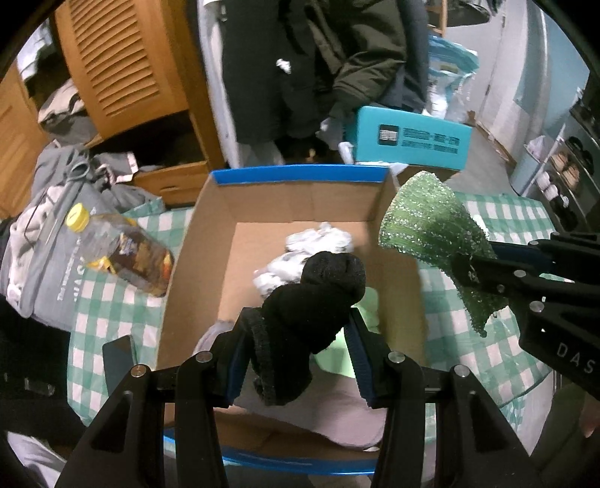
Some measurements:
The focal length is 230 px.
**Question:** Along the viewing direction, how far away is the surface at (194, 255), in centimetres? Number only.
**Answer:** 23.8

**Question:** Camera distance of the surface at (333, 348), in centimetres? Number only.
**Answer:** 21.8

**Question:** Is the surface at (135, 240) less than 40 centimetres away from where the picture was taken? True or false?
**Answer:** true

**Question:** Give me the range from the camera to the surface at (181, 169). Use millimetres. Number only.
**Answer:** 694

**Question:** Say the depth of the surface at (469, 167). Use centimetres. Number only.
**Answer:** 100.2

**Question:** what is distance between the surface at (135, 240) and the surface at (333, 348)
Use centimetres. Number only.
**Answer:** 26.0

